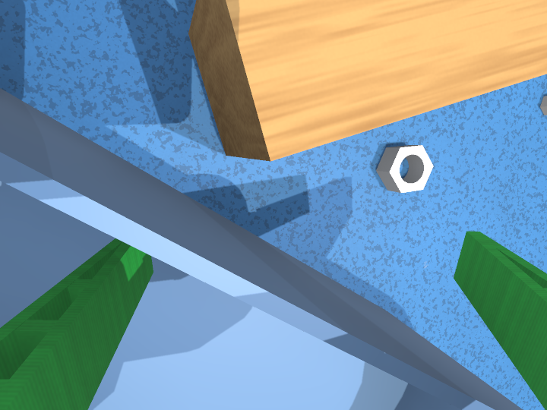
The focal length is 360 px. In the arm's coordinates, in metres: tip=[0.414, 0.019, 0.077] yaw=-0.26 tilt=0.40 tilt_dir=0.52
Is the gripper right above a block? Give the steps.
Block: at (353, 64)
Going straight down, the gripper lands at: (257, 217)
Error right in the image ≈ 0.007 m
Error up in the image ≈ 0.048 m
Image right, in the arm's axes = (cos(yaw), sin(yaw)) = (cos(-0.26), sin(-0.26)) = (0.966, -0.257)
Image up, in the arm's axes = (-sin(yaw), cos(yaw)) = (0.257, 0.966)
Move = error right × image right + error up × image up = 0.007 × (0.966, -0.257) + 0.048 × (0.257, 0.966) = (0.019, 0.045) m
New position = tip + move = (0.414, 0.019) + (0.019, 0.045) = (0.433, 0.064) m
Distance to move = √(0.019² + 0.045²) = 0.049 m
Lined up (within 0.02 m)? 0.049 ≥ 0.02, so no
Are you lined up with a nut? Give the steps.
Nut: at (414, 172)
Going straight down, the gripper lands at: (257, 217)
Error right in the image ≈ 0.071 m
Error up in the image ≈ 0.019 m
Image right, in the arm's axes = (cos(yaw), sin(yaw)) = (cos(-0.26), sin(-0.26)) = (0.966, -0.257)
Image up, in the arm's axes = (-sin(yaw), cos(yaw)) = (0.257, 0.966)
Move = error right × image right + error up × image up = 0.071 × (0.966, -0.257) + 0.019 × (0.257, 0.966) = (0.073, 0.000) m
New position = tip + move = (0.414, 0.019) + (0.073, 0.000) = (0.487, 0.019) m
Distance to move = √(0.073² + 0.000²) = 0.073 m
Lined up (within 0.02 m)? 0.073 ≥ 0.02, so no
